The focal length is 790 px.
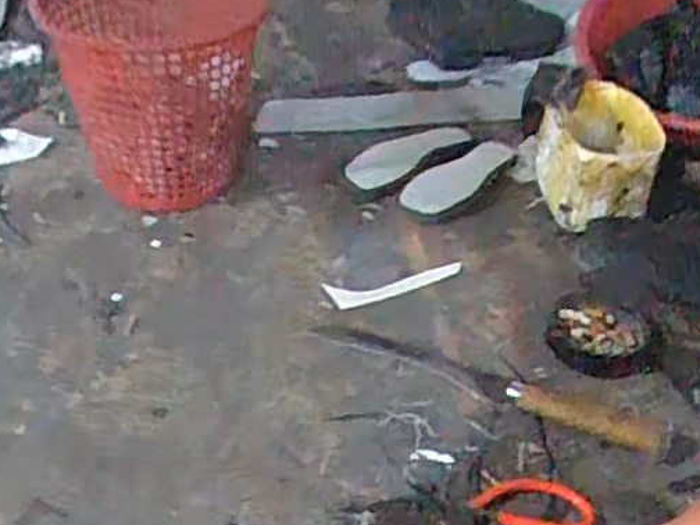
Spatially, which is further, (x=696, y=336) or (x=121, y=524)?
(x=696, y=336)

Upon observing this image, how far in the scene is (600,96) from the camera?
39.62 inches

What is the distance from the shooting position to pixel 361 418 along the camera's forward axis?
733 millimetres

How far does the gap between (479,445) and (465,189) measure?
1.292 feet

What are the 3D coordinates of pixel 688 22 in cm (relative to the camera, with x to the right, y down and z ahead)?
(43.9, -31.1, 103.5)

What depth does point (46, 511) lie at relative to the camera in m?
0.647

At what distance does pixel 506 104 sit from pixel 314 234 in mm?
405

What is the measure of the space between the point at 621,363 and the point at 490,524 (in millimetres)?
238

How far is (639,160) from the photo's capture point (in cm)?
89.3

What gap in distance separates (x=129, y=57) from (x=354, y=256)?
33.9 cm

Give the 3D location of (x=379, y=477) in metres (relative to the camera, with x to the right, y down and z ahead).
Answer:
(0.025, 0.184, 0.682)

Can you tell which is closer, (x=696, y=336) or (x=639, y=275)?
(x=696, y=336)

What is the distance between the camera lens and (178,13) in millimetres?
698

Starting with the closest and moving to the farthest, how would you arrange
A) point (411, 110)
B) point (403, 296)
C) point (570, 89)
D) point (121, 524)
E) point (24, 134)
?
point (121, 524) → point (403, 296) → point (570, 89) → point (24, 134) → point (411, 110)

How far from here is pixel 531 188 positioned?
1.029 metres

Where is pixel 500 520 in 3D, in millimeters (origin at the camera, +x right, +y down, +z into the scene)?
(122, 208, 646)

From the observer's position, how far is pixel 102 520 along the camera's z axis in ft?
2.093

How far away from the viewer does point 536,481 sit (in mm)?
682

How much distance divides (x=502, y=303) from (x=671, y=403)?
0.667 feet

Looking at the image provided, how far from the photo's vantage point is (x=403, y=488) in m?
0.673

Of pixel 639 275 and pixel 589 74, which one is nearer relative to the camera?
pixel 639 275

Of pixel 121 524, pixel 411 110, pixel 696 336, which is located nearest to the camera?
pixel 121 524

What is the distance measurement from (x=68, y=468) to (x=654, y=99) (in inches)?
31.61
